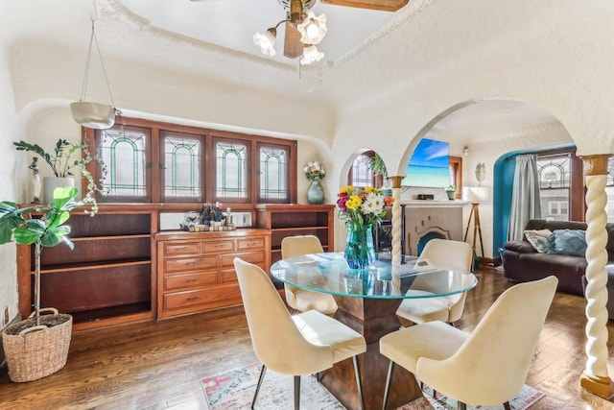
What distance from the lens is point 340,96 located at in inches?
150

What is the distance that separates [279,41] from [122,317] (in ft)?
10.7

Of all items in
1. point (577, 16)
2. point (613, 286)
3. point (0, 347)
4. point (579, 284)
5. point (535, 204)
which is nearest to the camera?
point (577, 16)

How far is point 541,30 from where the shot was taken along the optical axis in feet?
6.81

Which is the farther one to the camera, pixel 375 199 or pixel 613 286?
pixel 613 286

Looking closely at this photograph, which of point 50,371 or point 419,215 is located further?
point 419,215

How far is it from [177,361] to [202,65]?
2861 millimetres

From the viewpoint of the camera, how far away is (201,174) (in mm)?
3822

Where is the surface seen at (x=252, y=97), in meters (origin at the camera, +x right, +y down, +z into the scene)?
(-0.71, -1.41, 3.73)

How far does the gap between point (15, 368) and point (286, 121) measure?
3543 mm

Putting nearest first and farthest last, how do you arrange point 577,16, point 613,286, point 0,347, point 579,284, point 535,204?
point 577,16 → point 0,347 → point 613,286 → point 579,284 → point 535,204

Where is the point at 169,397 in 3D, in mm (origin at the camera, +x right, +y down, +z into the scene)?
(-905, 1268, 1863)

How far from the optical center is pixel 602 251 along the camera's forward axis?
6.22ft

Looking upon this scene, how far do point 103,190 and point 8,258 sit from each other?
1.00 m

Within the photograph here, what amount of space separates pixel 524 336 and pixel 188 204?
349 centimetres

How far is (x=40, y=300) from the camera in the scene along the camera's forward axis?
2943 mm

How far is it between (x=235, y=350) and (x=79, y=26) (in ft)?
10.1

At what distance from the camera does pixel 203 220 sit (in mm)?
3633

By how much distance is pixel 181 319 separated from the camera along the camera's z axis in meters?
3.15

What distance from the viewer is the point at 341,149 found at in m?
4.25

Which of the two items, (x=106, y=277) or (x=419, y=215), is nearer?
(x=106, y=277)

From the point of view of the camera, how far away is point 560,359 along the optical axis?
7.61 ft

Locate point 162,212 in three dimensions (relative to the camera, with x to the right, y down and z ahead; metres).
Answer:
(-1.82, 0.10, 3.58)
